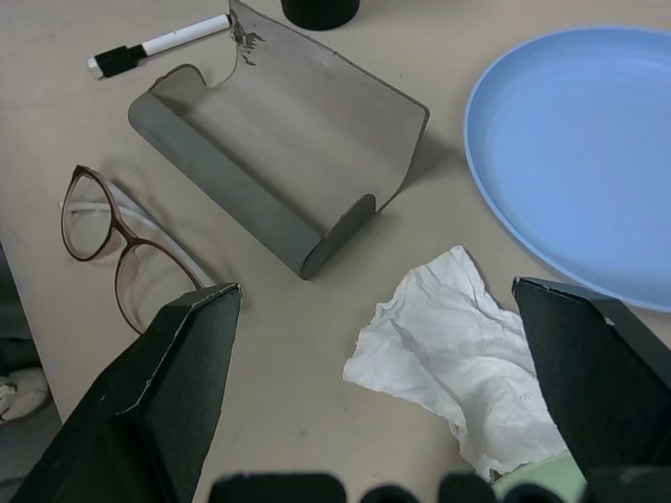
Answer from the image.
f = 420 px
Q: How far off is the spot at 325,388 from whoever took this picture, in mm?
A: The depth is 195 mm.
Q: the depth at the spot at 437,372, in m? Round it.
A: Close to 0.19 m.
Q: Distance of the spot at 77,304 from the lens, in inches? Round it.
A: I'd say 9 in.
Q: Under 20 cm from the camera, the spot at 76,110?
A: no
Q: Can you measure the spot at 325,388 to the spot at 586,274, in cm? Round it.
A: I get 14 cm.
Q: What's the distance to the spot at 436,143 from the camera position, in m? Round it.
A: Approximately 0.25 m.
